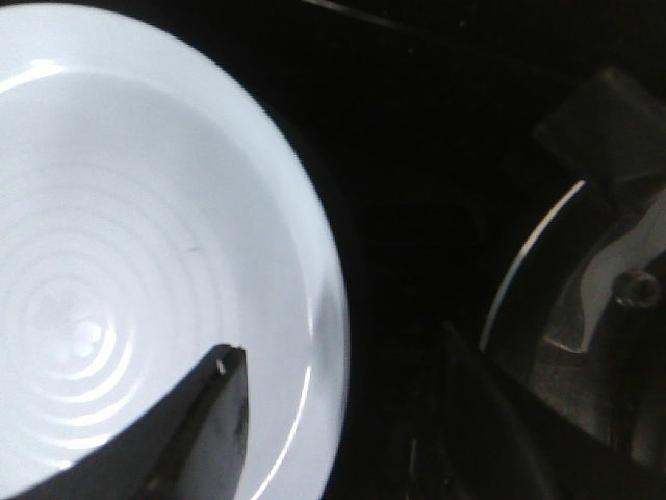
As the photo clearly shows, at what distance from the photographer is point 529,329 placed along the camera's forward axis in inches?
5.02

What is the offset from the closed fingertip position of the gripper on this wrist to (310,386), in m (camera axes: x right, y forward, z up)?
(-0.008, 0.014, -0.006)

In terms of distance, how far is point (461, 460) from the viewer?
9.8 cm

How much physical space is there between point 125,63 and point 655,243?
14.4 cm

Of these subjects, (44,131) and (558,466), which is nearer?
(558,466)

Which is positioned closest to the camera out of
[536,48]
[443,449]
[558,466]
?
[558,466]

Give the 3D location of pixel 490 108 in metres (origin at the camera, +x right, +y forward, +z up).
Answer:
(0.044, 0.141, 0.035)

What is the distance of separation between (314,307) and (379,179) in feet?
0.138

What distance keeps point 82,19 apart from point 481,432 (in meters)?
0.140

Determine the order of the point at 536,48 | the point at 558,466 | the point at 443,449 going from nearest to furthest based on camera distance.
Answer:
the point at 558,466, the point at 443,449, the point at 536,48

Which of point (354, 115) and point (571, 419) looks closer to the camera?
point (571, 419)

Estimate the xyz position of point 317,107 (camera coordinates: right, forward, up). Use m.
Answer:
(-0.003, 0.149, 0.038)

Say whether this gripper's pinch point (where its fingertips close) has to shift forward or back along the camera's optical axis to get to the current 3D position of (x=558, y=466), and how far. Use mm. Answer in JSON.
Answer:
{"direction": "back", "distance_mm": 50}

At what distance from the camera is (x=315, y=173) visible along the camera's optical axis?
0.491 feet

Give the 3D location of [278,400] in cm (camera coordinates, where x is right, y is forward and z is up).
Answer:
(-1.3, 13.5, -4.3)

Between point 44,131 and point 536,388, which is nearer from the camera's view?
point 536,388

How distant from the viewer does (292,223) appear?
0.426 ft

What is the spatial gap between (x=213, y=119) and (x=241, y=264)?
0.130 ft

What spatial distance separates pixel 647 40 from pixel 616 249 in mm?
57

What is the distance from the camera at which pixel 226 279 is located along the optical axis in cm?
14.7

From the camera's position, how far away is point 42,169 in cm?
15.9

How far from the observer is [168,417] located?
8.2 centimetres

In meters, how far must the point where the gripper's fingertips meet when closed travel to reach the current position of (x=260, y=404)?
0.032

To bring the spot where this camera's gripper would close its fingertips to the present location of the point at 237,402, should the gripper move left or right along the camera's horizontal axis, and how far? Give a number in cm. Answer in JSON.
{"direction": "left", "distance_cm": 2.2}

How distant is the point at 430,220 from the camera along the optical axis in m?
0.143

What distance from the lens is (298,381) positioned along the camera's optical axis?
13.2 centimetres
